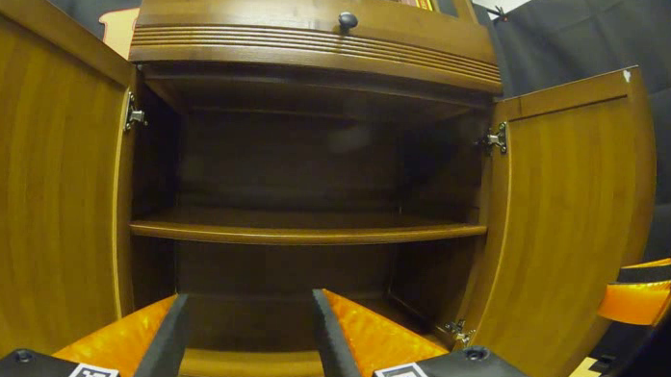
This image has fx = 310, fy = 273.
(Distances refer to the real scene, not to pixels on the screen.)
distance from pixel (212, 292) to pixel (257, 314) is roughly 133 mm
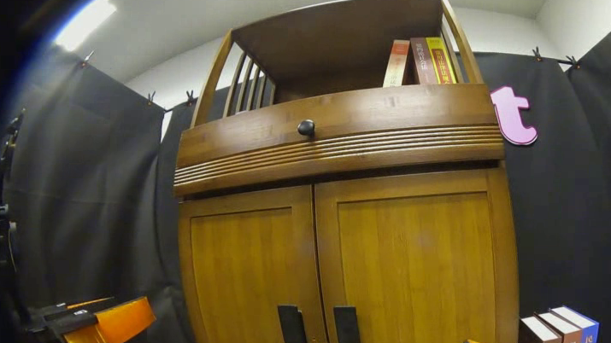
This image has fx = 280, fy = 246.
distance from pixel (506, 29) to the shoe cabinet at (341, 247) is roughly 1739 mm
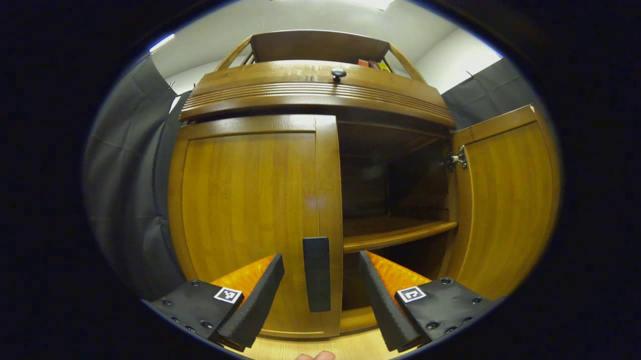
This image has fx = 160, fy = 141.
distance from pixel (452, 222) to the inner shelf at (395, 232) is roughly 147 mm
